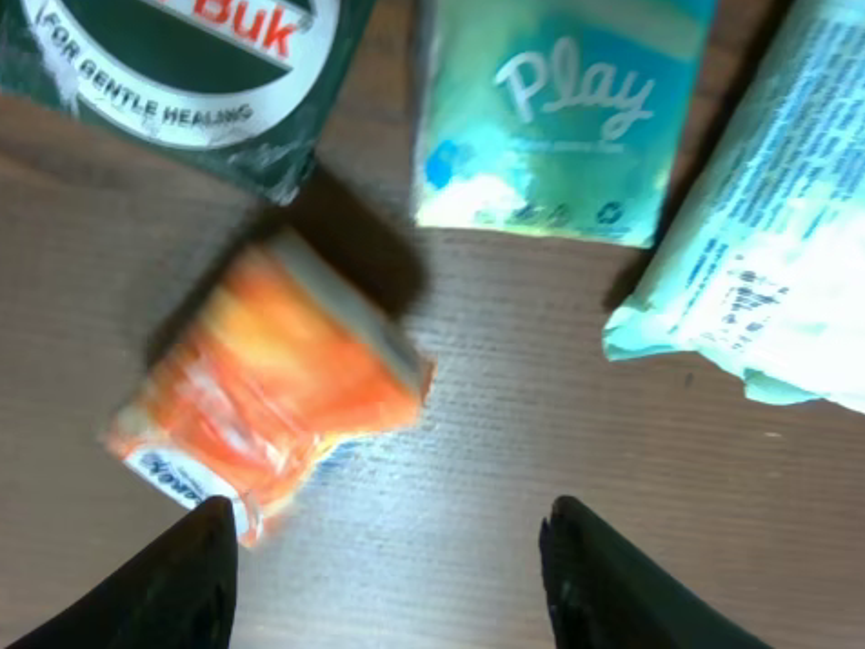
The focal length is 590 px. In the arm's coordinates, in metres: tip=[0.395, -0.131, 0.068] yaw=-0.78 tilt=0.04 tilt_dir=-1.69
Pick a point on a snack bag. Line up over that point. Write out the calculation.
Snack bag: pixel (293, 375)
Where the gripper would land: (374, 379)
Offset right in the picture ≈ -0.018 m
Offset up in the picture ≈ 0.002 m
Picture right, in the arm's axes = (cos(yaw), sin(yaw)) = (cos(-0.78), sin(-0.78)) = (0.711, -0.703)
Picture up, in the arm's axes = (-sin(yaw), cos(yaw)) = (0.703, 0.711)
Move = offset right * picture right + offset up * picture up = -0.018 * (0.711, -0.703) + 0.002 * (0.703, 0.711) = (-0.011, 0.014) m
Goal = tip + move = (0.395, -0.131) + (-0.011, 0.014) = (0.384, -0.117) m
Distance to move = sqrt((-0.011)^2 + 0.014^2) = 0.018 m
Already lined up (within 0.02 m)? 0.018 < 0.02, so yes
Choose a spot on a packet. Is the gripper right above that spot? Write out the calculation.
Packet: pixel (204, 73)
Where the gripper would land: (374, 379)
Offset right in the picture ≈ -0.031 m
Offset up in the picture ≈ 0.064 m
Picture right, in the arm's axes = (cos(yaw), sin(yaw)) = (cos(-0.78), sin(-0.78)) = (0.711, -0.703)
Picture up, in the arm's axes = (-sin(yaw), cos(yaw)) = (0.703, 0.711)
Move = offset right * picture right + offset up * picture up = -0.031 * (0.711, -0.703) + 0.064 * (0.703, 0.711) = (0.023, 0.067) m
Goal = tip + move = (0.395, -0.131) + (0.023, 0.067) = (0.418, -0.064) m
Distance to move = sqrt(0.023^2 + 0.067^2) = 0.071 m
Lined up (within 0.02 m)? 0.071 >= 0.02, so no
